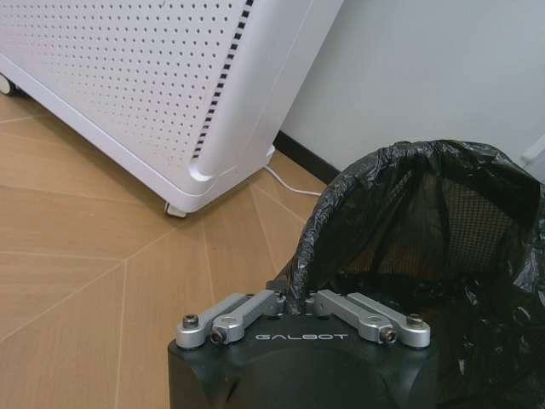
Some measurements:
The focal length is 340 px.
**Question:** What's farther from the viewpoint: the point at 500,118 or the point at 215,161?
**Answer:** The point at 500,118

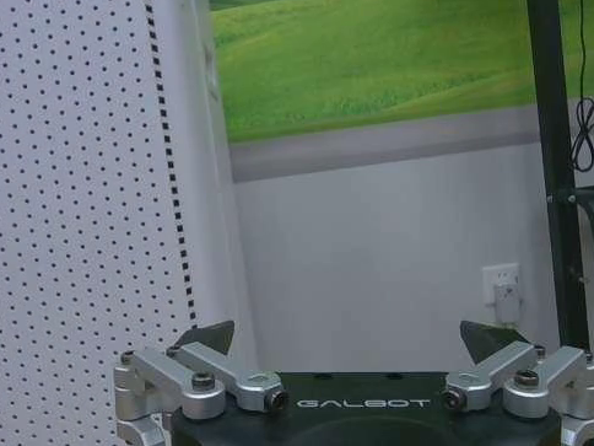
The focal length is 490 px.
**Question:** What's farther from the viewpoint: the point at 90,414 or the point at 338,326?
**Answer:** The point at 338,326

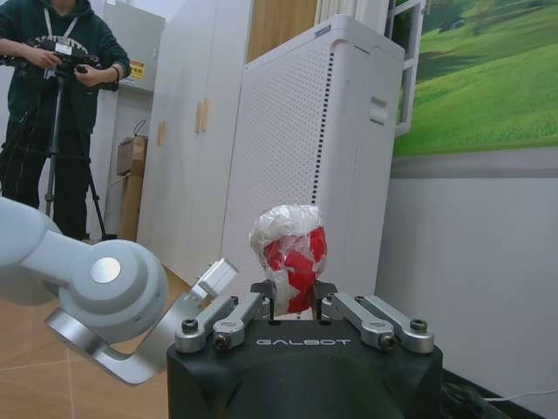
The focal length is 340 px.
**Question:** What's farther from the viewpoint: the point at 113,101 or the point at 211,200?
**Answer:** The point at 113,101

